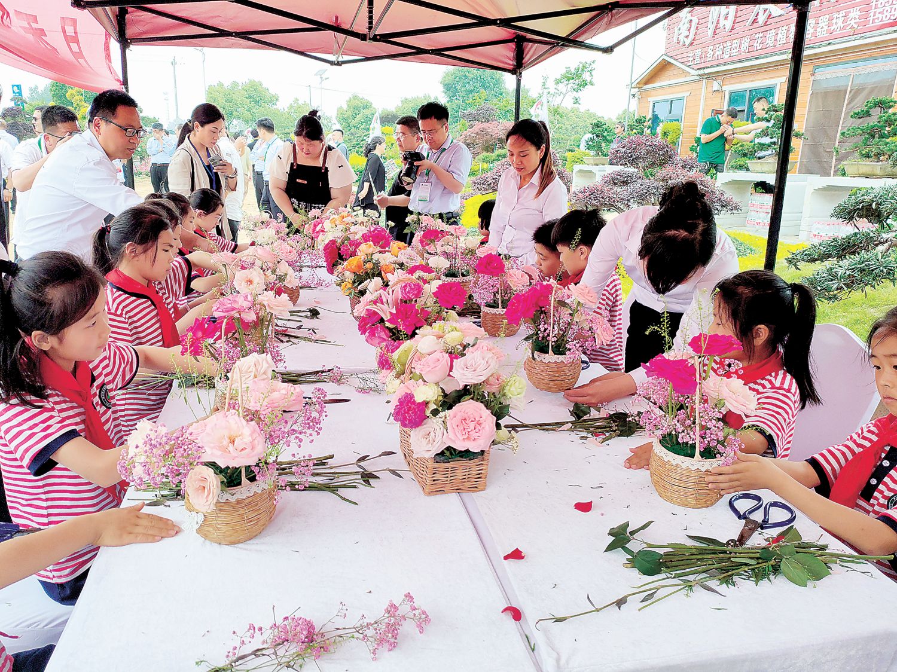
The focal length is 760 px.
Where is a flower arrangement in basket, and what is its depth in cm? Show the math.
Location: (228, 457)
Edge pixels: (138, 489), (323, 406)
Span in the image = sqrt((323 - 138)^2 + (489 - 406)^2) = 203 px
True span ≈ 32.5 cm
Distance = focal length * true span / span in the image = 760 * 32.5 / 203 = 121.7 cm
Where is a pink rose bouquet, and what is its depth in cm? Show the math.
Location: (453, 392)
Edge pixels: (421, 333), (484, 451)
Span in the image = sqrt((484 - 421)^2 + (451 - 333)^2) = 134 px
True span ≈ 24.2 cm
Distance = focal length * true span / span in the image = 760 * 24.2 / 134 = 137.3 cm
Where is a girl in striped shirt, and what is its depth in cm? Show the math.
Location: (143, 297)
Edge pixels: (138, 205), (150, 421)
Span in the image = sqrt((150 - 138)^2 + (421 - 205)^2) = 216 px
True span ≈ 62.0 cm
Distance = focal length * true span / span in the image = 760 * 62.0 / 216 = 218.1 cm
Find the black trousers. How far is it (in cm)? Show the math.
Location: (649, 333)
Edge pixels: (625, 370), (667, 310)
Span in the image = sqrt((667 - 625)^2 + (370 - 310)^2) = 73 px
True span ≈ 25.6 cm
Distance = focal length * true span / span in the image = 760 * 25.6 / 73 = 266.5 cm
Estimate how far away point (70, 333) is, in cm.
151.6
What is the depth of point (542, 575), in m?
1.224
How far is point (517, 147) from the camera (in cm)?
344.7
